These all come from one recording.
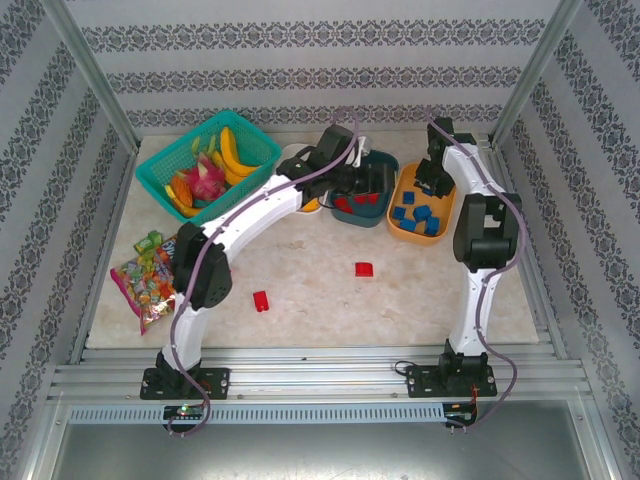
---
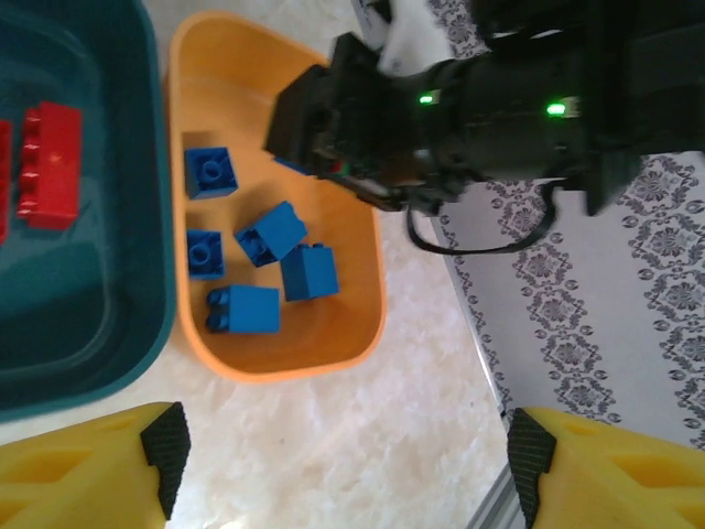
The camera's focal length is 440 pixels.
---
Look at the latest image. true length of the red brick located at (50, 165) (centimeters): 7.0
